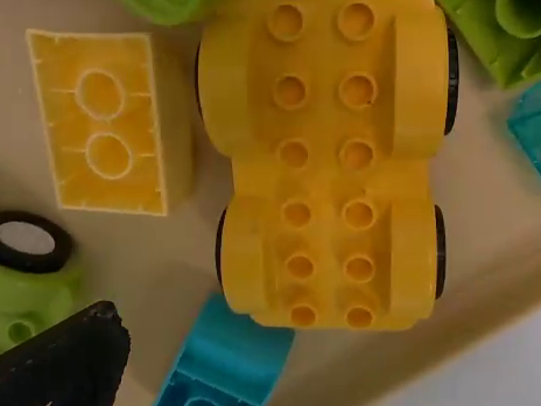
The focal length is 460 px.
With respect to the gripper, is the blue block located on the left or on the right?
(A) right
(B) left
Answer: (B)
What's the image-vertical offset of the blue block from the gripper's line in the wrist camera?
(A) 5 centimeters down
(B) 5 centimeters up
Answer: (A)
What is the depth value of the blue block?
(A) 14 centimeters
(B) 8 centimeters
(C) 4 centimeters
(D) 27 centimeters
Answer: (A)
